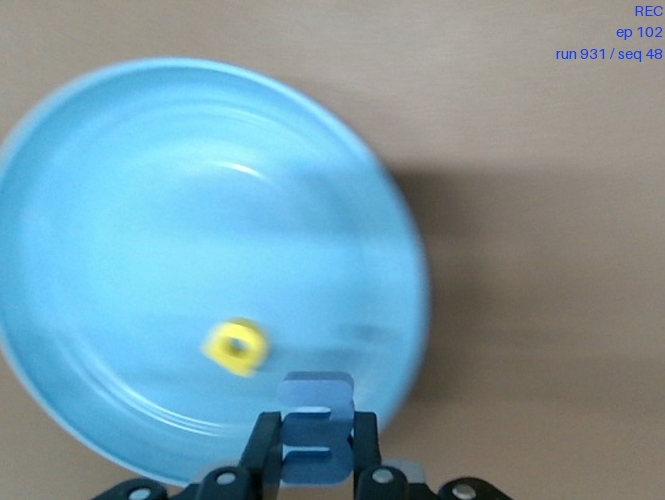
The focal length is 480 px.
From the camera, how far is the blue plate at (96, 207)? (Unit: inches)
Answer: 8.7
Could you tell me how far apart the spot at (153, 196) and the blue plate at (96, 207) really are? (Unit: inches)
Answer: 1.1
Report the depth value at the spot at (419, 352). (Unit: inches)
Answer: 8.9
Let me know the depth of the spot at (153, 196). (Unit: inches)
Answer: 8.5
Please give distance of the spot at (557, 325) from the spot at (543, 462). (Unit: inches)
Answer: 2.9
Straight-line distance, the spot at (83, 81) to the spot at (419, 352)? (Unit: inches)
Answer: 7.3
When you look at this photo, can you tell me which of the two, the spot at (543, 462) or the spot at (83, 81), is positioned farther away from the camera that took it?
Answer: spot at (543, 462)
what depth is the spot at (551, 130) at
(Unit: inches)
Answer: 7.6
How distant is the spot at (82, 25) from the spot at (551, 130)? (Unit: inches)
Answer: 8.0
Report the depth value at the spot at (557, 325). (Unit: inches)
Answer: 8.4
